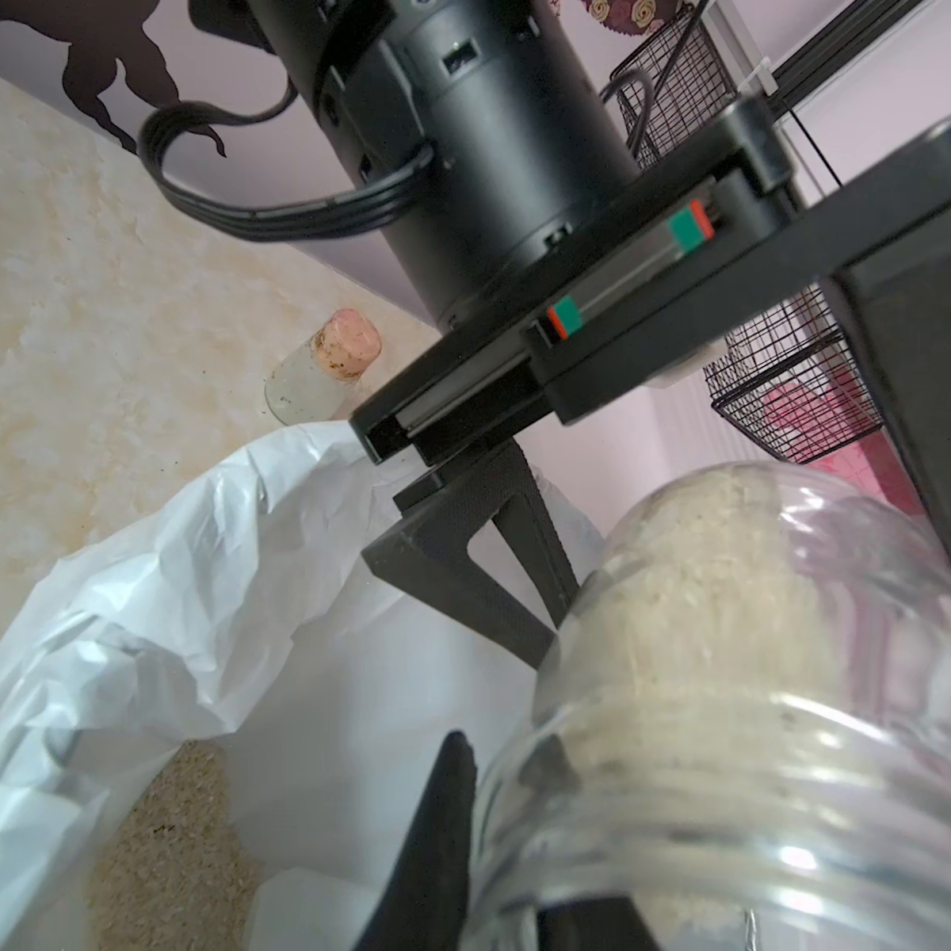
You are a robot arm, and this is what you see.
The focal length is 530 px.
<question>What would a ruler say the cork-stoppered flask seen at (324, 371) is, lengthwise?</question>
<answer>Looks like 4.9 in.</answer>
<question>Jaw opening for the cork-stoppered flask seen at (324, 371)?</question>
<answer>2.3 in, roughly.</answer>
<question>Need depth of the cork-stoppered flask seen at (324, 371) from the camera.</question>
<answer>That's 18.0 in.</answer>
